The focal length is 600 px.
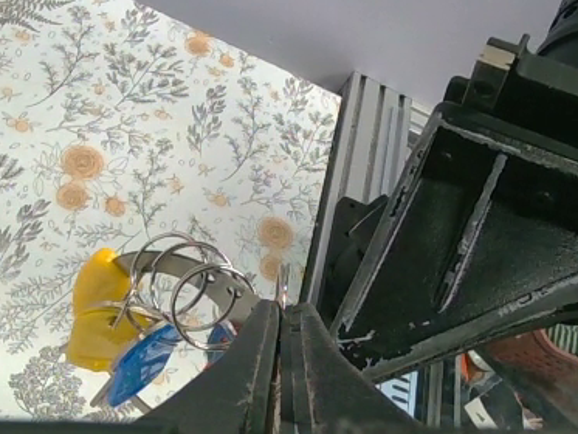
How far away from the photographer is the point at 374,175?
2.389ft

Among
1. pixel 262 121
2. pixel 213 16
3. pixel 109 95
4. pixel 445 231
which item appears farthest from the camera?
pixel 213 16

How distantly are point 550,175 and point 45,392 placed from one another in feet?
1.393

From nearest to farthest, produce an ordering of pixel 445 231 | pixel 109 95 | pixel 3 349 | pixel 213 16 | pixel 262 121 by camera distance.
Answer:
pixel 445 231 → pixel 3 349 → pixel 109 95 → pixel 262 121 → pixel 213 16

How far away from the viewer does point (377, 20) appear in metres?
0.747

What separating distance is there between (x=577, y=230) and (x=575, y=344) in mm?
633

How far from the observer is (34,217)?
21.07 inches

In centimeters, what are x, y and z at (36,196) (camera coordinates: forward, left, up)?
(54.6, 22.9, 1.9)

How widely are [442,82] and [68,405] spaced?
600 mm

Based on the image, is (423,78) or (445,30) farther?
(423,78)

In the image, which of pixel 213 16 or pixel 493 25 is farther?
pixel 213 16

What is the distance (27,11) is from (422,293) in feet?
2.058

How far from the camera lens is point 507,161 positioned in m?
0.170

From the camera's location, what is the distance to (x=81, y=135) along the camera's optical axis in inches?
23.54

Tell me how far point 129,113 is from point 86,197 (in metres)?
0.115

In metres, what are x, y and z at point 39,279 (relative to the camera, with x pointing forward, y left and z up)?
(0.509, 0.212, -0.053)

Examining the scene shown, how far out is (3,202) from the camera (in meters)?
0.532

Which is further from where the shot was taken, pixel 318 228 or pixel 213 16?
pixel 213 16

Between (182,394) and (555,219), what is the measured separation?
5.07 inches

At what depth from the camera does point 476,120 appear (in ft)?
0.568

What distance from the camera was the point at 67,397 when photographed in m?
0.469

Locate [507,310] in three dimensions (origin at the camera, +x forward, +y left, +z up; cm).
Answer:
(15.9, -5.8, -2.5)

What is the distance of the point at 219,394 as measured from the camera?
0.279 ft
